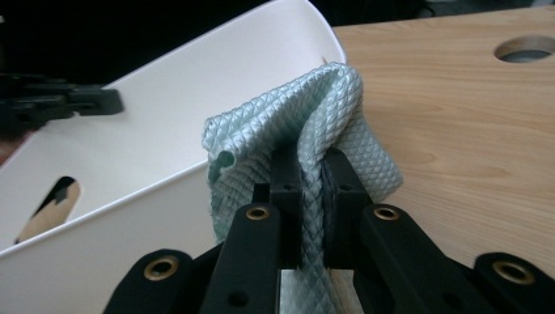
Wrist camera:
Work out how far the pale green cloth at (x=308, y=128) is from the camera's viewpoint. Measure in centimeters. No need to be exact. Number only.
10
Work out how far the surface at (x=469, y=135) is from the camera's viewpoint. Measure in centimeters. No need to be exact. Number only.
24
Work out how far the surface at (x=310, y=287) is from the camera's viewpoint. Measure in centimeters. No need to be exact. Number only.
8
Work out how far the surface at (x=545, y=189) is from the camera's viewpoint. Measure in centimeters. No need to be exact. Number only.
19
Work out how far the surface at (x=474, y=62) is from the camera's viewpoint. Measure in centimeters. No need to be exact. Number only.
30
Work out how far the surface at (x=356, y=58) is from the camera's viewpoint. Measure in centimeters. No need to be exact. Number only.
41
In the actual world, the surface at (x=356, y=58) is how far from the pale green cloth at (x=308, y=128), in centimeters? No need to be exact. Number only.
35
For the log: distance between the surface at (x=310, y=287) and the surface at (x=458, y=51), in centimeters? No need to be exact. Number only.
36
